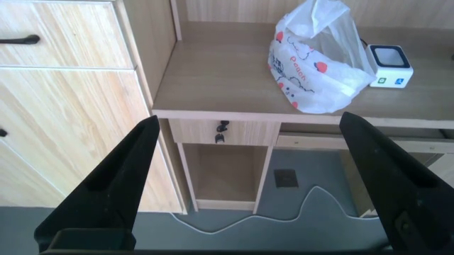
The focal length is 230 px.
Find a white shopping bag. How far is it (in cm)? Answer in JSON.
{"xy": [319, 66], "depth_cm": 48.4}
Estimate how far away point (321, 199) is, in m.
1.043
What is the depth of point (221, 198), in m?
0.947
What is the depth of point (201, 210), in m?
1.015
